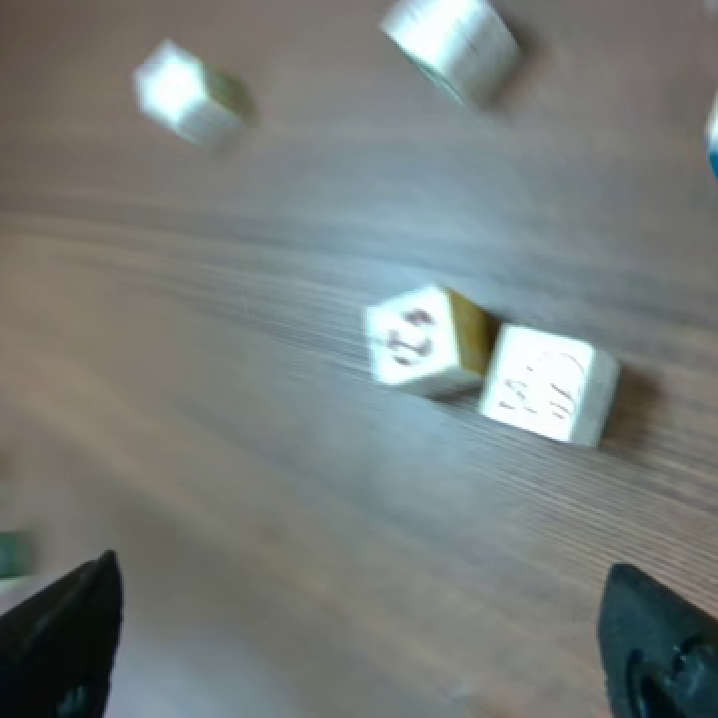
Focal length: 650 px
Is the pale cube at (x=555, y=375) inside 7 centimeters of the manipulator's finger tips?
Nope.
